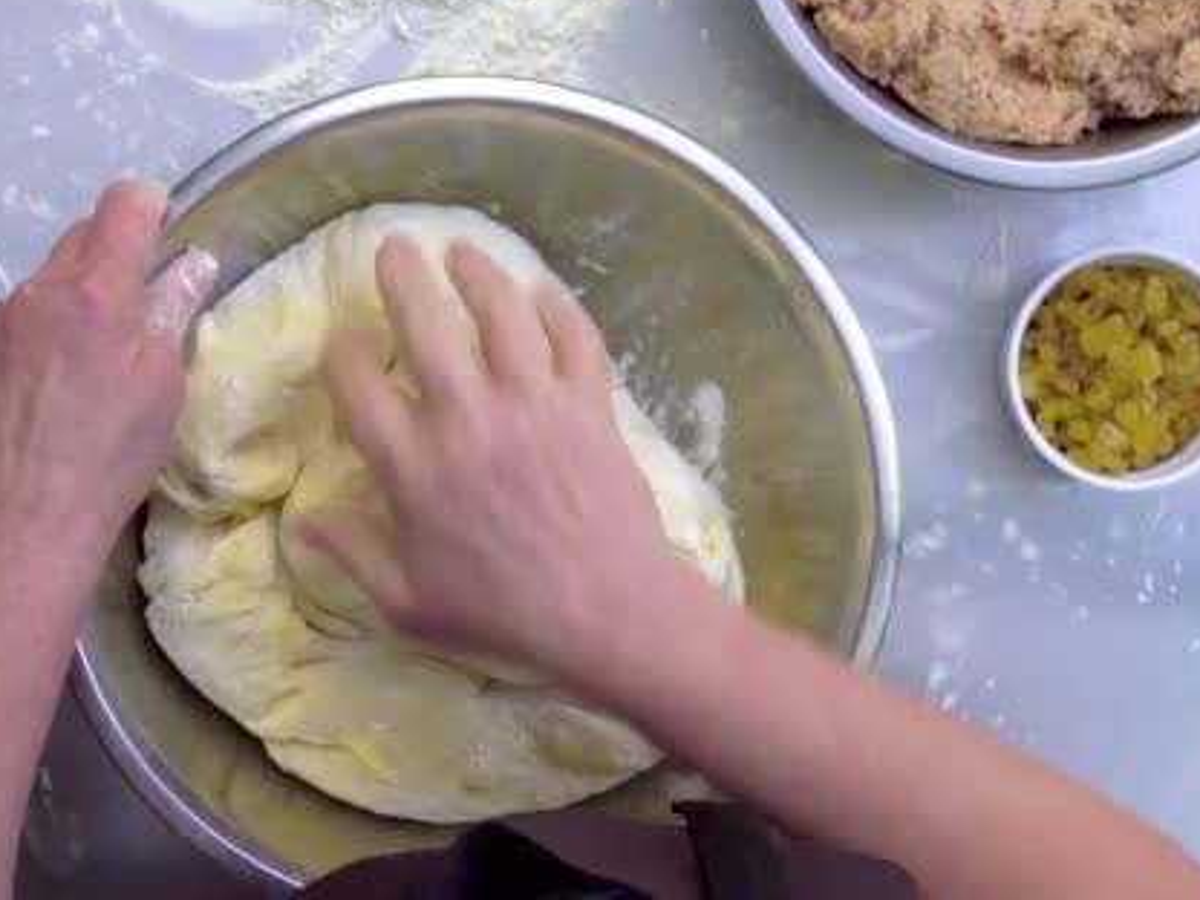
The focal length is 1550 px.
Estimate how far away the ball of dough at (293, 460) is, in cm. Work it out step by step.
Edge pixels: (439, 203), (439, 825)
Physical span ≈ 27.6 cm
Span in pixels = 825 - 203 = 622 px
Distance = focal length · physical span / span in pixels = 1550 · 27.6 / 622 = 68.8 cm
